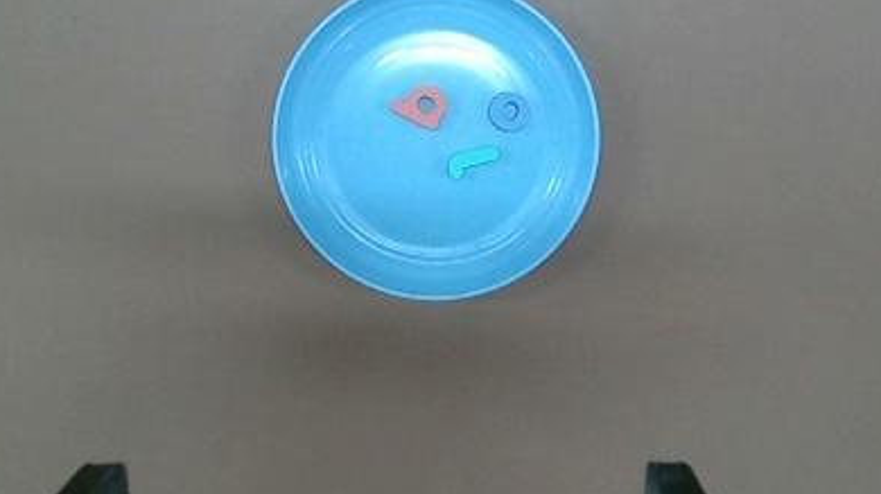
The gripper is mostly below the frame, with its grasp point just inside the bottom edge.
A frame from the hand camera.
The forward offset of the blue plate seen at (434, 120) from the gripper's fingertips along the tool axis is 0.385 metres.
